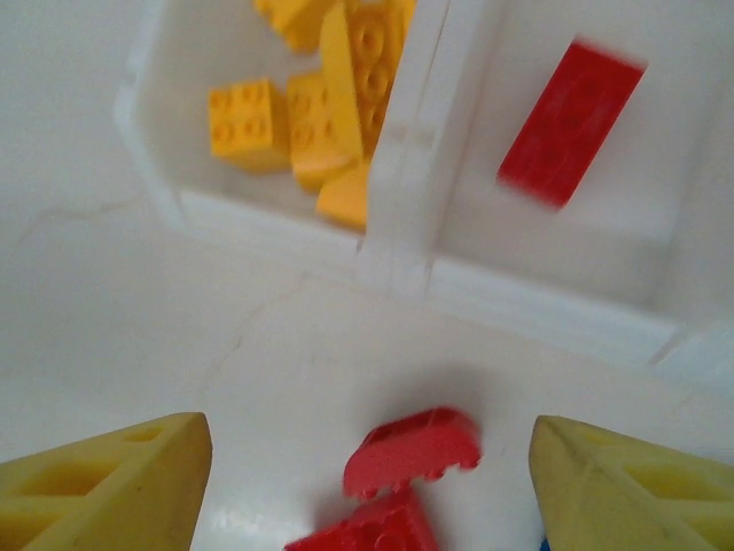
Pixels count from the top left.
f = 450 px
Prompt: Estimate, in the real 3D scene, the distance from the tray at column 396, row 246 to pixel column 569, row 313. In centimetres, please. Reply in plain English.
Response: In the real scene, the tray at column 396, row 246 and pixel column 569, row 313 are separated by 7 cm, point to point.

Prompt: Estimate, in the real 3D scene, the distance from pixel column 424, row 318 to pixel column 483, row 206. In centimetres, please. Reply in plain English.
Response: In the real scene, pixel column 424, row 318 and pixel column 483, row 206 are separated by 6 cm, point to point.

Prompt: Estimate, in the real 3D scene, the distance from pixel column 726, row 193 to pixel column 55, row 409. In centimetres, please. Reply in plain English.
Response: In the real scene, pixel column 726, row 193 and pixel column 55, row 409 are separated by 36 cm, point to point.

Prompt: Estimate, in the real 3D scene, the distance from pixel column 655, row 302 to pixel column 470, row 480. In centimetres, please. Reply in plain English.
Response: In the real scene, pixel column 655, row 302 and pixel column 470, row 480 are separated by 12 cm, point to point.

Prompt: between pixel column 470, row 480 and the tray at column 396, row 246 which is further from camera
Reply in plain English.
Response: In terms of distance to the camera, between pixel column 470, row 480 and the tray at column 396, row 246 the larger belongs to pixel column 470, row 480.

Prompt: Compute the depth of pixel column 424, row 318 in camera coordinates. In centimetres, please. Reply in plain English.
Response: Along the camera's viewing axis, pixel column 424, row 318 is 22 cm out.

Prompt: Pixel column 483, row 206 or pixel column 726, row 193, farther from camera? Reply in plain English.
Response: Looking at pixel column 483, row 206 and pixel column 726, row 193, the one further back is pixel column 483, row 206.

